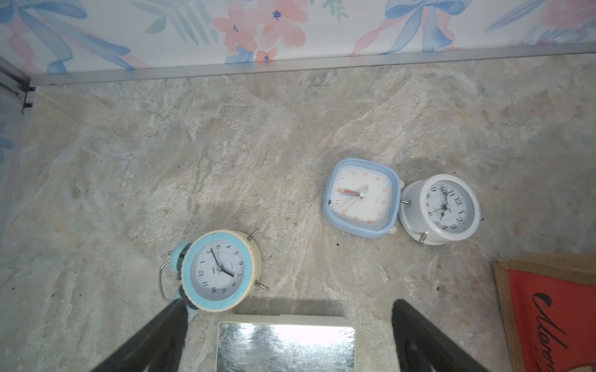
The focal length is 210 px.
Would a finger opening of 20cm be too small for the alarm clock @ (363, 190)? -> No.
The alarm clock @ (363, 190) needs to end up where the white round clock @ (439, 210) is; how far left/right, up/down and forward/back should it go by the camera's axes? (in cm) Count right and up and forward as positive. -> +9.6, -2.3, -0.7
